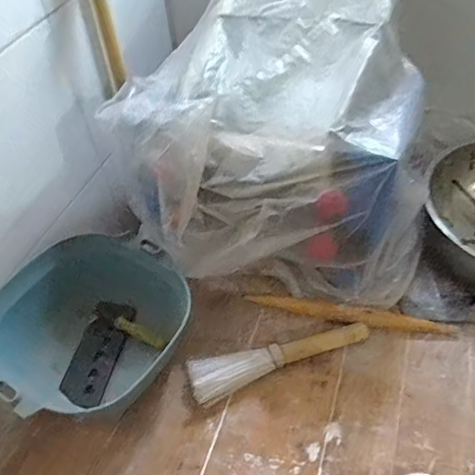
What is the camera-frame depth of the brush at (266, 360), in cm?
60.6
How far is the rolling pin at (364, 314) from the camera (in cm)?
64.4
